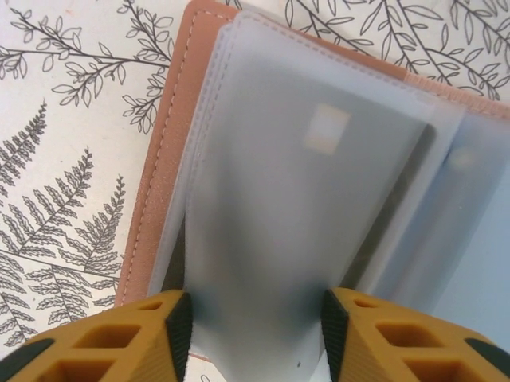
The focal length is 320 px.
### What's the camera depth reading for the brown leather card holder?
8.3 centimetres

